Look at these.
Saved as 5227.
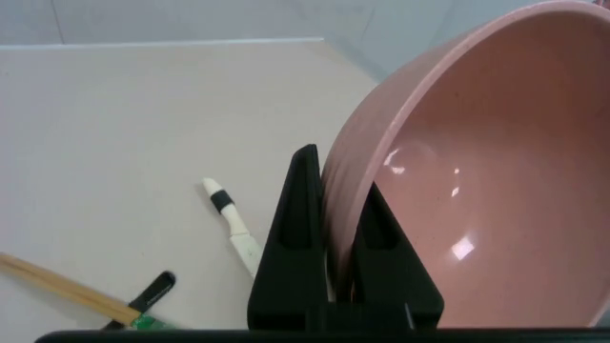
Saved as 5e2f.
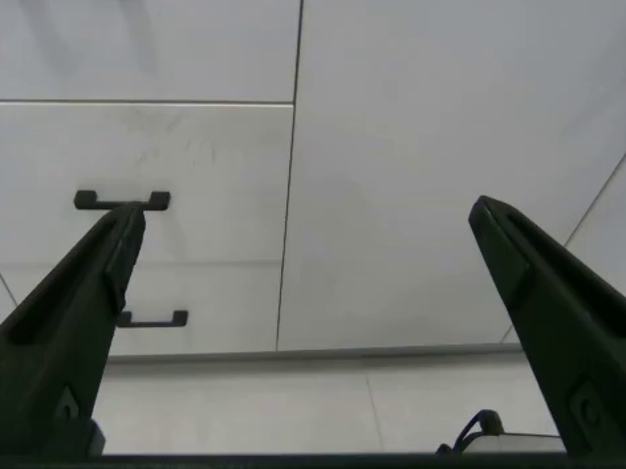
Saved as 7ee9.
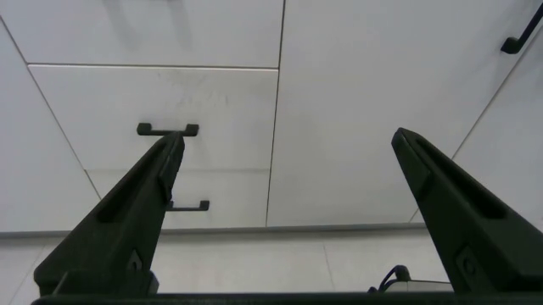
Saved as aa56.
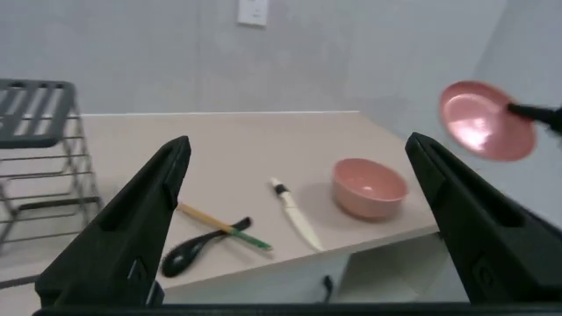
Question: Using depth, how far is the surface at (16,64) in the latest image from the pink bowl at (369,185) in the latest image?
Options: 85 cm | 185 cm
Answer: 85 cm

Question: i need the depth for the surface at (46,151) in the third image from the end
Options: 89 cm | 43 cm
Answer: 43 cm

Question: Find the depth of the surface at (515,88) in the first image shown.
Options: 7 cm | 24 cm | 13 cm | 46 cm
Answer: 13 cm

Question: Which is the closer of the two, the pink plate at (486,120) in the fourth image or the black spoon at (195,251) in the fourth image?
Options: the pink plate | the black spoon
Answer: the black spoon

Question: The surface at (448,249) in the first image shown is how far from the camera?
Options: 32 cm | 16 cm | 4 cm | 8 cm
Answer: 16 cm

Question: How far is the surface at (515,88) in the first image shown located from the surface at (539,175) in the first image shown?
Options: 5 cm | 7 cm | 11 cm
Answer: 5 cm

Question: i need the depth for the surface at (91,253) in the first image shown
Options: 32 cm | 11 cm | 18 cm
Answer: 32 cm

